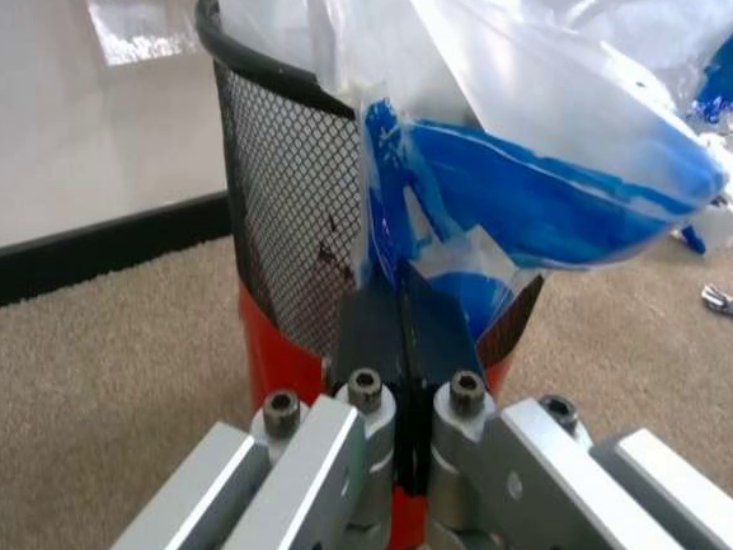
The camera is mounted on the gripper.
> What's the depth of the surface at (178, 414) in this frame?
36.9 cm
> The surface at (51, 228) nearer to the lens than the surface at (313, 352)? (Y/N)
N
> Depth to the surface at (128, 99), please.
43.0 cm
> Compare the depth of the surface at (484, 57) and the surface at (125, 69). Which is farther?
the surface at (125, 69)
